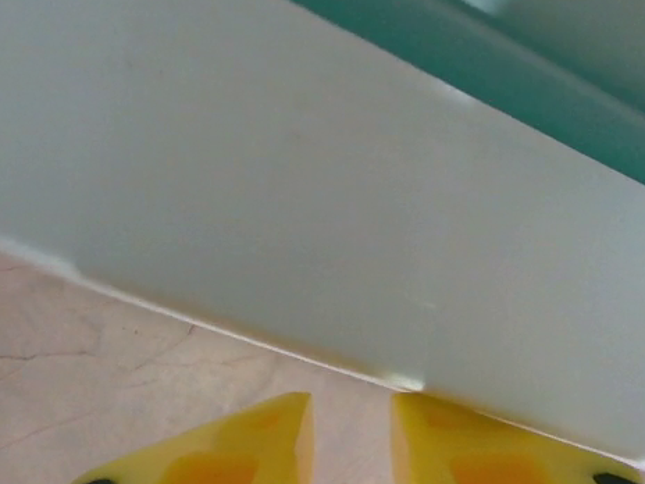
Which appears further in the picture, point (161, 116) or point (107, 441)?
point (107, 441)

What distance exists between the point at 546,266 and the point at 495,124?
0.02 metres

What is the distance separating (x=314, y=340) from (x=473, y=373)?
0.02 m

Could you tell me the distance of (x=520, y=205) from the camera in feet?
0.24

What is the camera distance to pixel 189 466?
72 millimetres

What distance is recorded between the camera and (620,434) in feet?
0.24

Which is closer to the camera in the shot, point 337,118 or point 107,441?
point 337,118

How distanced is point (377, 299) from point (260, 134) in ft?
0.08

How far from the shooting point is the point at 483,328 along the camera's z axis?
6.9cm

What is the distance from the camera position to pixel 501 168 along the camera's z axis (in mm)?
72

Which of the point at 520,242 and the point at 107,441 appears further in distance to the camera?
the point at 107,441

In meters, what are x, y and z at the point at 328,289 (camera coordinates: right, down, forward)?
(0.001, 0.006, 0.064)

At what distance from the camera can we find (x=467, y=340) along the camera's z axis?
69 mm

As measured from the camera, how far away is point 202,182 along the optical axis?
61mm

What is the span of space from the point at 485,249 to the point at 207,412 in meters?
0.12

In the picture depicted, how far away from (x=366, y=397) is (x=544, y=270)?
0.374 ft

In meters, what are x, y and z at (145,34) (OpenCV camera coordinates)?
(-0.020, -0.023, 0.061)

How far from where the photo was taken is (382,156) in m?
0.07

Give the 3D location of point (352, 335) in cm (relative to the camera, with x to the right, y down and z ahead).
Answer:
(0.4, 1.1, 6.5)

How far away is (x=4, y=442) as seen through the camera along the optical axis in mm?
149

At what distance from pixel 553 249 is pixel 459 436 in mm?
28
